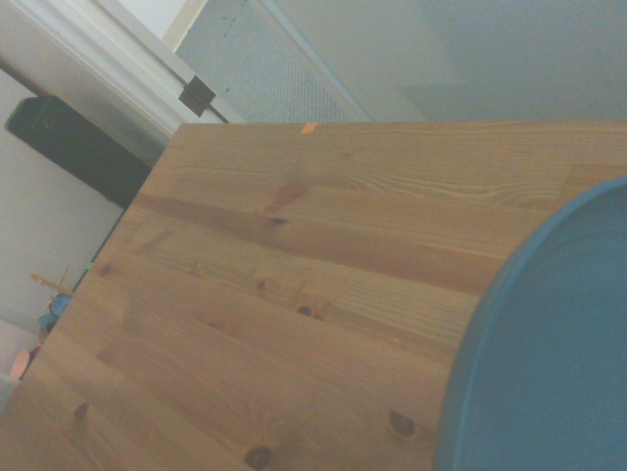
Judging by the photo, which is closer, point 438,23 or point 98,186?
point 438,23

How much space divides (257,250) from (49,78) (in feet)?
6.044

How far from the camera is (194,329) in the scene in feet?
2.165

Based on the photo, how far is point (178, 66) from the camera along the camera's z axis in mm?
2051

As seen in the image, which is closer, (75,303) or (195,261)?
(195,261)

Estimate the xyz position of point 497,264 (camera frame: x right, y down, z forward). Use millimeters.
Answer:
(141, 22, 462)

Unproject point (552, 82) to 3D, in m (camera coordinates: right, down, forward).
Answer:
(0.365, -0.234, 0.920)

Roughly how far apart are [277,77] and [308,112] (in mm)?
365

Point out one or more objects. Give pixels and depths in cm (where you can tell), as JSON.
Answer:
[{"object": "wooden table", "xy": [275, 294], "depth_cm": 60.5}, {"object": "plate", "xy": [554, 342]}]

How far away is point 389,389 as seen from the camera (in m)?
0.465

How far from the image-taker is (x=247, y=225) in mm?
701

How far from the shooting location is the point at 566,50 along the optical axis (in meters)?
0.849

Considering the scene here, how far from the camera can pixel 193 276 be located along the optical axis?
0.715 meters

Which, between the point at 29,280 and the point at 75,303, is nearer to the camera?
the point at 75,303

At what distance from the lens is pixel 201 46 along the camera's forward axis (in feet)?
10.431

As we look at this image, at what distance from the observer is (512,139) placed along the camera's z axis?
1.694 ft

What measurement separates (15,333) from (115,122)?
2.928 ft

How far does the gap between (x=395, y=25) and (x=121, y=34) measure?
123.6 centimetres
